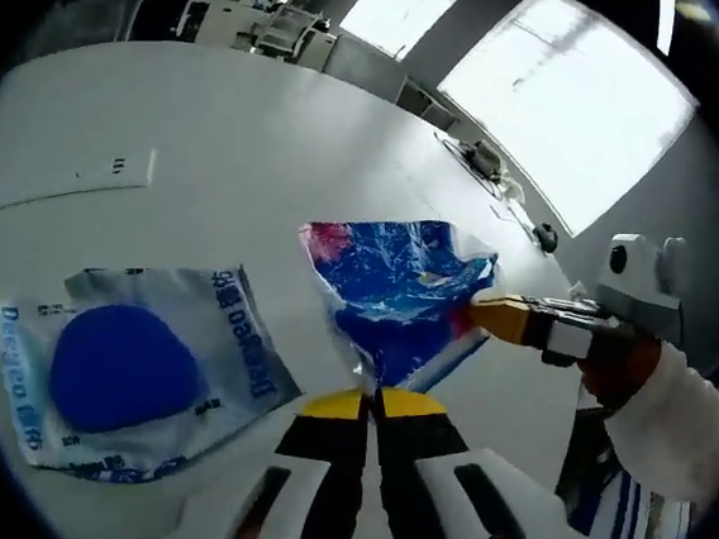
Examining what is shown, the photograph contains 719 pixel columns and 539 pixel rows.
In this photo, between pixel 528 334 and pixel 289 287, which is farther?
pixel 289 287

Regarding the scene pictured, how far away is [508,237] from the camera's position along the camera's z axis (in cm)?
70.8

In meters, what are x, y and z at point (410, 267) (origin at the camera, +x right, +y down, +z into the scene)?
(0.033, -0.001, 0.171)

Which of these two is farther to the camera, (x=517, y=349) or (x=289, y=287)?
(x=517, y=349)

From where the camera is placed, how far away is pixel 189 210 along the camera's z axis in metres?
0.194

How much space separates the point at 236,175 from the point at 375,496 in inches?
12.49

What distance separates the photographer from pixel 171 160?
20.8 centimetres

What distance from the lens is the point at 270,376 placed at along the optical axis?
5.79 inches

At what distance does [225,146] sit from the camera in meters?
0.264

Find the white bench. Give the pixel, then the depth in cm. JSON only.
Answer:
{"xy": [213, 122], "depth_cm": 27.5}

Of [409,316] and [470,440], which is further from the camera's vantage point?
[470,440]

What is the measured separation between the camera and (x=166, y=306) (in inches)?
5.31

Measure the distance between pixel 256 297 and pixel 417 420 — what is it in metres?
0.154

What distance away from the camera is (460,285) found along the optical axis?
165 millimetres

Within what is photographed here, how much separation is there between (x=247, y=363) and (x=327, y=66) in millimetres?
1138

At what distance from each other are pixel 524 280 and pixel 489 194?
44.8cm

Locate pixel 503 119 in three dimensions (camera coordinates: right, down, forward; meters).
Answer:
(1.134, -1.209, 1.671)

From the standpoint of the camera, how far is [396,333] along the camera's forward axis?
5.42 inches
